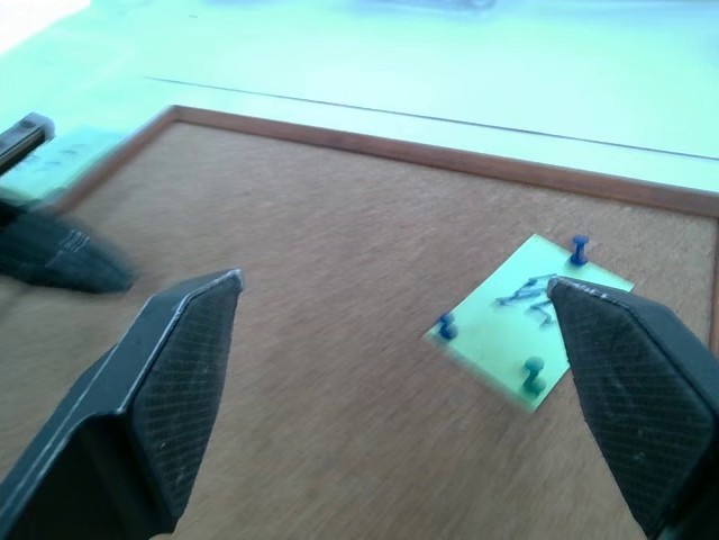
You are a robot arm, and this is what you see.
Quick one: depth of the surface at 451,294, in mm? Approximately 202 mm.
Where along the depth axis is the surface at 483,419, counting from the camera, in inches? Approximately 6 in.
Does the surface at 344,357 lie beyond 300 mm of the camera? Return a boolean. False
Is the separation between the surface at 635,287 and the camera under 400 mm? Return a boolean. True
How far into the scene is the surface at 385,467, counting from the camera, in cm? Approximately 16 cm.
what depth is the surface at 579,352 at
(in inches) Approximately 3 in.
